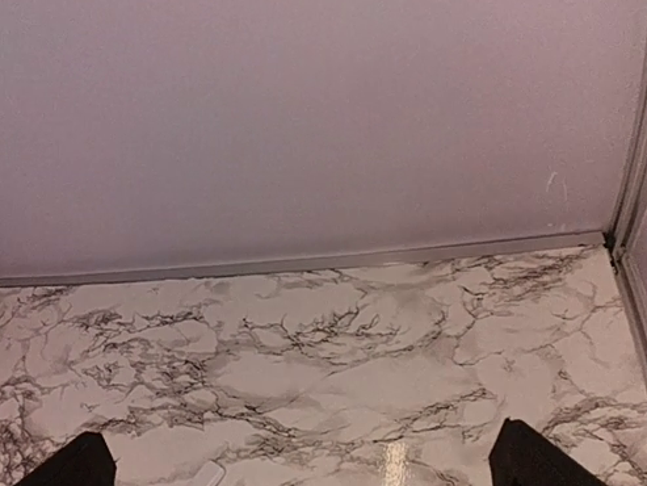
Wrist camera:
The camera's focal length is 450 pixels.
Distance from the spot at 299,57 to the spot at 386,267 (metres)?
About 0.283 m
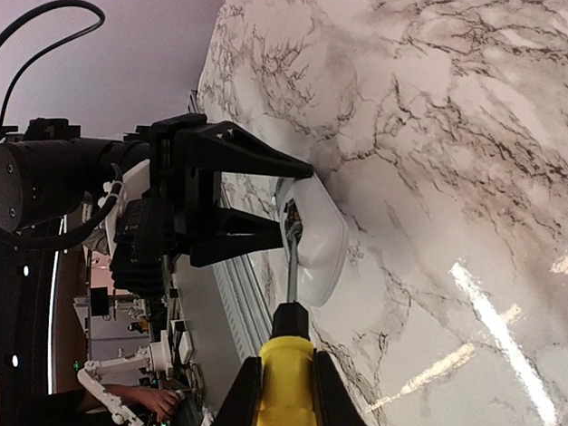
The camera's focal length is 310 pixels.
Distance from the spot at 243,26 to the spot at 191,368 (metres)?
About 0.745 m
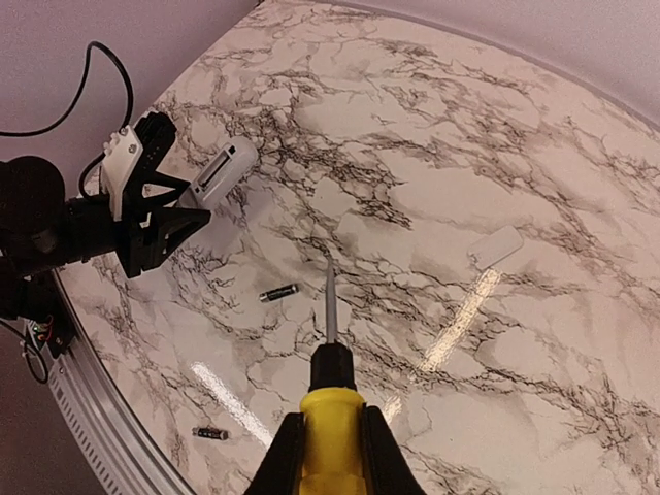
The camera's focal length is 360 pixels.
Distance from the spot at 616,209 to the spot at 509,184 (metres)?
About 0.135 m
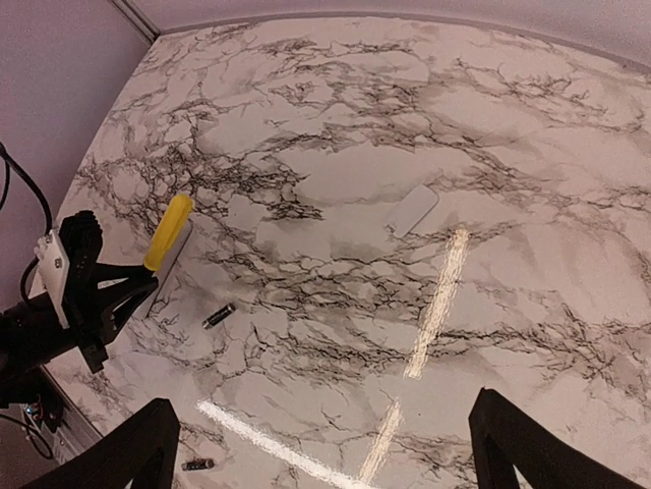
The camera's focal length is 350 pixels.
Distance from the spot at 419,118 to the spot at 261,250 (metres)?
About 0.229 m
